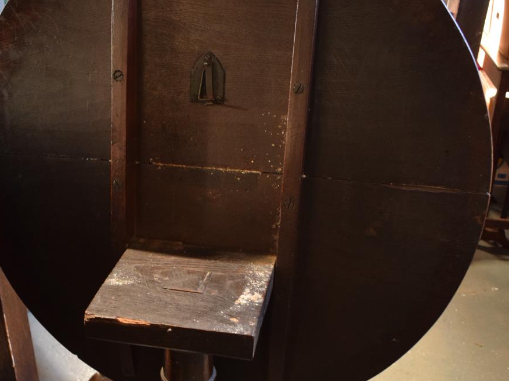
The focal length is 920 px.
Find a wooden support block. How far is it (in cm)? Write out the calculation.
Pixel: (184, 298)
Endpoints: (90, 304), (269, 295)
Size in pixels = sqrt((269 - 90)^2 + (304 - 295)^2) = 179 px
Physical size: about 23.8 cm
Distance = focal length * physical size / size in pixels = 920 * 23.8 / 179 = 122.3 cm
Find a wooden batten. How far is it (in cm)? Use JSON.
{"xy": [295, 152], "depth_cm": 124.5}
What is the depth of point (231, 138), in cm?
128.0
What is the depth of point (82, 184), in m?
1.353
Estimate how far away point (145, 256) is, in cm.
132.0
